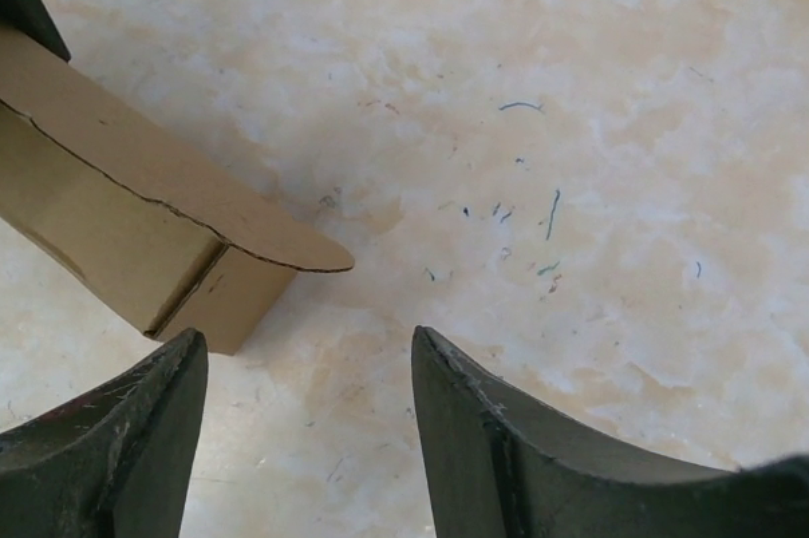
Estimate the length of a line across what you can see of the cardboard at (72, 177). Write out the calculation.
Real span ≈ 5.2 cm
Endpoints: (32, 239), (123, 103)
Span in the image = sqrt((123 - 32)^2 + (239 - 103)^2) = 164 px
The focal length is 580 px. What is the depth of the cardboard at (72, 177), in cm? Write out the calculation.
Depth = focal length * real span / span in the image = 580 * 5.2 / 164 = 18.4 cm
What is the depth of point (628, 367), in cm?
24.7
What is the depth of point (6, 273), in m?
0.280
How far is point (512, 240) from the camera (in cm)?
26.3
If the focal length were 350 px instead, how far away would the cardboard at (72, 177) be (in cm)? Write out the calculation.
Depth = focal length * real span / span in the image = 350 * 5.2 / 164 = 11.1 cm
